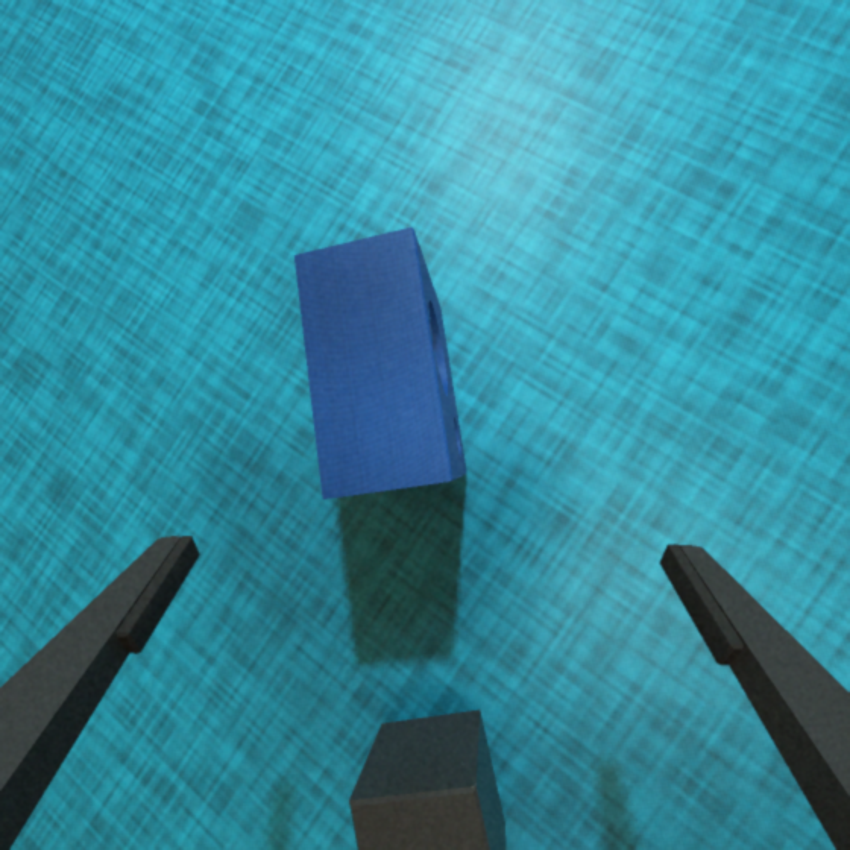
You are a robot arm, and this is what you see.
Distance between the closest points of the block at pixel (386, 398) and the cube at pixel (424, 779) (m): 0.09
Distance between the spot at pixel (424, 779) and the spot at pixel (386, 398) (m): 0.12
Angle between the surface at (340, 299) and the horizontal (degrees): 0
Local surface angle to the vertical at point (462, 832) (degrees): 90
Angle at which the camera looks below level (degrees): 79
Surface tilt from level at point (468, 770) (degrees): 90
